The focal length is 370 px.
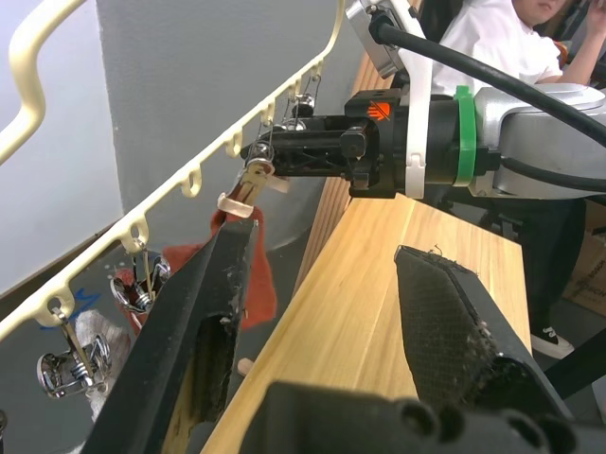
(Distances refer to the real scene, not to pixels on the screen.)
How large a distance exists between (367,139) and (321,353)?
203 millimetres

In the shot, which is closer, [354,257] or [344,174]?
[344,174]

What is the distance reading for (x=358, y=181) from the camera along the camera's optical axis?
0.199m

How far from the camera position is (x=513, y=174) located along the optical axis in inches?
7.59

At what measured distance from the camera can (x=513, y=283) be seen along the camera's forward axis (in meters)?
0.467

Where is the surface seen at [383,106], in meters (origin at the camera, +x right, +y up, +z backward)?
(0.043, 0.062, -0.193)

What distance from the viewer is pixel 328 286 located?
14.52 inches

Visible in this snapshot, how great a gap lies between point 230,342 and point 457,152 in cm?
16.6

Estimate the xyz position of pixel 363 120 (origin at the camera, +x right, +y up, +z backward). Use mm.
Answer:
(32, 54, -191)

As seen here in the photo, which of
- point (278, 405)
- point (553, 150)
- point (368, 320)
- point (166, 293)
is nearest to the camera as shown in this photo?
point (278, 405)

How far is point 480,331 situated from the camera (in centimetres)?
6.6

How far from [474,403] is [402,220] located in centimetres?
43.3

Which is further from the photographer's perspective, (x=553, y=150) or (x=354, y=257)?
(x=354, y=257)

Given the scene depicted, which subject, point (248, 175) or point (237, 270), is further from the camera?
point (248, 175)

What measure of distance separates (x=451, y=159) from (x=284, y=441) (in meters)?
0.180

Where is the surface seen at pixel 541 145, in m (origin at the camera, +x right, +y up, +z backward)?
(0.121, 0.040, -0.184)

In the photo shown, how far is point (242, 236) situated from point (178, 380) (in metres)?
0.037

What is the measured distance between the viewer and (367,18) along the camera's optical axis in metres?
0.175

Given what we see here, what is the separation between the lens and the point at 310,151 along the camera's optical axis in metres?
0.195

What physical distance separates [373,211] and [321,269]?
13.6 cm

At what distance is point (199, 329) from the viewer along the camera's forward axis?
0.197ft

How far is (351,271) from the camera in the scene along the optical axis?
1.287 ft

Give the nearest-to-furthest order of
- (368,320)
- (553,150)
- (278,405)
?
(278,405)
(553,150)
(368,320)
